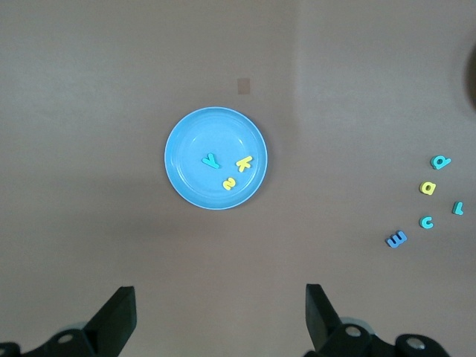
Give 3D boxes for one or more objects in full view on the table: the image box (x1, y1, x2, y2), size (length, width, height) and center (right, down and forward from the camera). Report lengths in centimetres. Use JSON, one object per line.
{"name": "blue plate", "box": [164, 107, 268, 210], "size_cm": [19.4, 19.3, 2.0], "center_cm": [-4.2, -3.7, 56.8]}

